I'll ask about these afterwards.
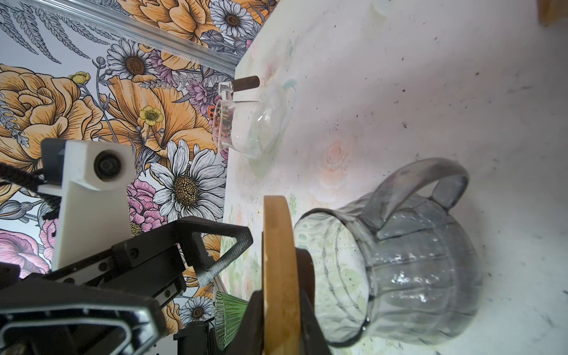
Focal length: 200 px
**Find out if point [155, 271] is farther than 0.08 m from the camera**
Yes.

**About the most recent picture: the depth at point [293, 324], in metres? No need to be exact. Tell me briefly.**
Approximately 0.07 m.

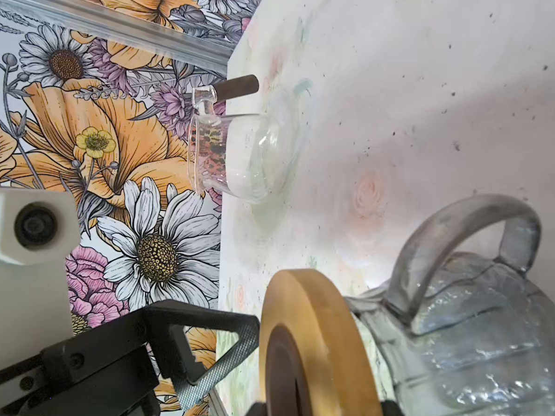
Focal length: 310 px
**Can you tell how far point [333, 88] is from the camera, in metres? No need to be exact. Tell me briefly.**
About 0.32 m from the camera.

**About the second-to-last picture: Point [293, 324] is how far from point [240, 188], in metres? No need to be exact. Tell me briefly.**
Somewhere around 0.53 m.

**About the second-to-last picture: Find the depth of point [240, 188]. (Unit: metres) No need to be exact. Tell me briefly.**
0.58 m.

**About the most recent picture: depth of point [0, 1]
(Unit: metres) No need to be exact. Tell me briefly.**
0.69 m, roughly.

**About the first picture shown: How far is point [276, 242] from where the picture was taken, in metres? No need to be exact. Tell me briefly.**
Looks like 0.08 m.

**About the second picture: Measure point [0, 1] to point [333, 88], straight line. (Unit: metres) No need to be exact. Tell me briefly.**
roughly 0.70 m

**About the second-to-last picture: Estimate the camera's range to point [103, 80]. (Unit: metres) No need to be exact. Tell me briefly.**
I'd estimate 0.60 m.

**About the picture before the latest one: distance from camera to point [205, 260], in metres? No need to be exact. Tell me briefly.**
It's 0.20 m away.

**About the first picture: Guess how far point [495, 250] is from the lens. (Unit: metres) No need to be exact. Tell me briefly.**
0.13 m from the camera.

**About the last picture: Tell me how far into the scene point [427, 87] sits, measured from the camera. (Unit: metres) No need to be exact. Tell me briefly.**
The camera is 0.20 m from point [427, 87].

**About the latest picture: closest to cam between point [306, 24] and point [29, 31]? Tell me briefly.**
It's point [306, 24].

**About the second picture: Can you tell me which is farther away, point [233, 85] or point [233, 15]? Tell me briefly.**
Point [233, 15] is deeper.

